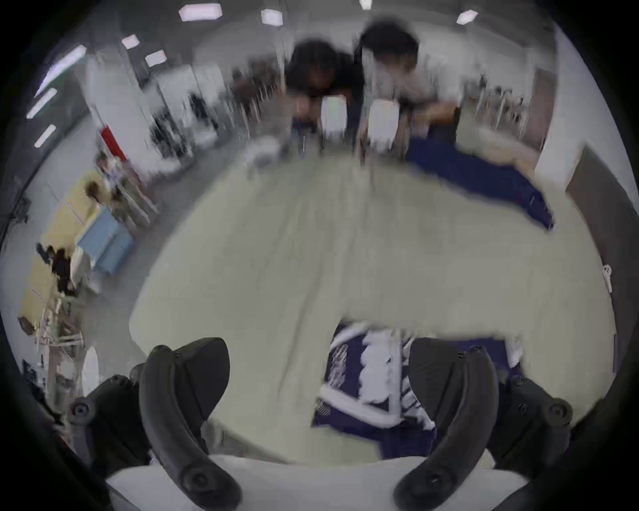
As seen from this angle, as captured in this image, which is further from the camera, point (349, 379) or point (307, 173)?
point (307, 173)

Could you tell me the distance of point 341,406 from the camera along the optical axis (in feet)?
0.710

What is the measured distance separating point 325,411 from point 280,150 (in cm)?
88.2

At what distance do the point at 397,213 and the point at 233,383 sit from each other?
1.786ft

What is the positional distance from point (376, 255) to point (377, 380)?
9.96 inches

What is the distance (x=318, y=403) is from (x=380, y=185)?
578 millimetres

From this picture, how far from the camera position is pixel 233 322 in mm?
366

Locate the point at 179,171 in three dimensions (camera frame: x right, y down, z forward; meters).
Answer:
(-2.417, -1.456, 2.468)

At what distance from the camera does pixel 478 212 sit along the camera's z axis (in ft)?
1.370

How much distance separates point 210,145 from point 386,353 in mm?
3976

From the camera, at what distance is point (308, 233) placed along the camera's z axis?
0.474 m

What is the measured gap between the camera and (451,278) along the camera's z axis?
332 millimetres

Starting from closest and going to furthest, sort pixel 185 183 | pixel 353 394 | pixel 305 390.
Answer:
pixel 353 394 < pixel 305 390 < pixel 185 183

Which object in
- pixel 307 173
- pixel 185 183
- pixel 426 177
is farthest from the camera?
pixel 185 183

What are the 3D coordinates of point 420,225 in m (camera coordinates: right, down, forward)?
(0.251, -0.078, 0.426)

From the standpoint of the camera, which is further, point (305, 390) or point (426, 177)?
point (426, 177)

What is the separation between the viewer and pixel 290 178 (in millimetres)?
666

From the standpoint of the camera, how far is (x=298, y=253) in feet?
1.453

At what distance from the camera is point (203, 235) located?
573 mm

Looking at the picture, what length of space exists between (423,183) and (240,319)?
0.644m

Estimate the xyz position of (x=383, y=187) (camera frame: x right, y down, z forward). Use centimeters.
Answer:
(19.4, -21.1, 53.5)

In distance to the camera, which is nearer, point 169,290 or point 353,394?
point 353,394

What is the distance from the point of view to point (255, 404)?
0.259m
